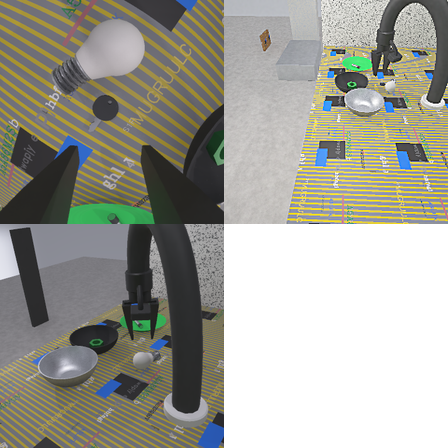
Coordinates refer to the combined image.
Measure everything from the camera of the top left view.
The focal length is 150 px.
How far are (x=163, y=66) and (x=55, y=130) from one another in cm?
13.5

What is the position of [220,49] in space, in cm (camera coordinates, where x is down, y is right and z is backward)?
(-7.0, 12.2, -12.7)

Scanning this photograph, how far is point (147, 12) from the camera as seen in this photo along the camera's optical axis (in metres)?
0.121

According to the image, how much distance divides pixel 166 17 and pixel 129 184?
20.3 centimetres

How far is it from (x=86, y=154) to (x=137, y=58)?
0.122 metres

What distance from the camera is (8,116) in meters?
0.157

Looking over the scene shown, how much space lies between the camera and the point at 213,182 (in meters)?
0.163

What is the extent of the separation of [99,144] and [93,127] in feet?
0.076

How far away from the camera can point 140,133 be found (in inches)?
6.28

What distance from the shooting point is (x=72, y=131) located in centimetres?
16.1

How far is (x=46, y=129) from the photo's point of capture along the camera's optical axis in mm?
161

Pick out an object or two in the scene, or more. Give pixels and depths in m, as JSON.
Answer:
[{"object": "battery", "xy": [116, 222], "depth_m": 0.191}, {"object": "nut", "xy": [219, 143], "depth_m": 0.139}, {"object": "bulb", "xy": [102, 55], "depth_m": 0.095}, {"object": "key", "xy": [103, 110], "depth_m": 0.148}]

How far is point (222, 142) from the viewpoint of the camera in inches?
5.32

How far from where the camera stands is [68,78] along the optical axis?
110 mm

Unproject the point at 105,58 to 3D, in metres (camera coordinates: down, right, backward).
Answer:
(-0.036, -0.004, -0.096)
